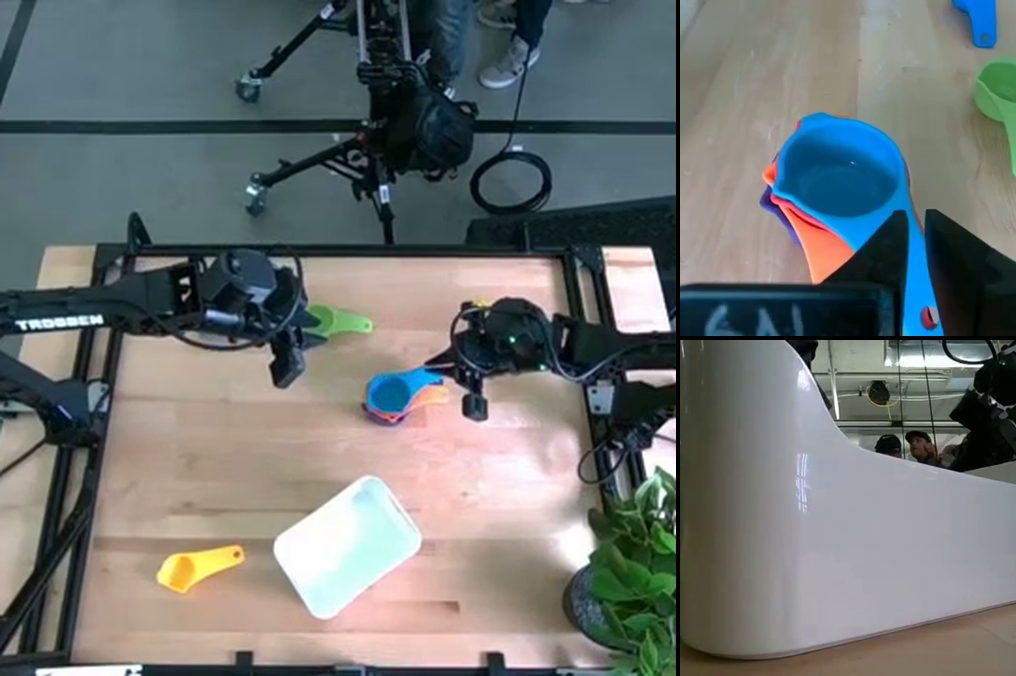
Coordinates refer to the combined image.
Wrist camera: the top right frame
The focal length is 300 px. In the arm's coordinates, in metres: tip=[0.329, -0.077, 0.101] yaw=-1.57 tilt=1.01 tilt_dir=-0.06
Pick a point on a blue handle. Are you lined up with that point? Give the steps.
Blue handle: pixel (979, 22)
Going straight down, the gripper lands at: (885, 298)
Offset right in the picture ≈ 0.113 m
Offset up in the picture ≈ 0.321 m
Picture right, in the arm's axes = (cos(yaw), sin(yaw)) = (cos(-1.57), sin(-1.57)) = (0.001, -1.000)
Picture up, in the arm's axes = (-sin(yaw), cos(yaw)) = (1.000, 0.001)
Move = offset right · picture right + offset up · picture up = 0.113 · (0.001, -1.000) + 0.321 · (1.000, 0.001) = (0.321, -0.113) m
Target = tip + move = (0.329, -0.077) + (0.321, -0.113) = (0.650, -0.190) m
Length of the move = √(0.321² + (-0.113)²) = 0.340 m
Lined up (within 0.02 m)? 0.340 ≥ 0.02, so no
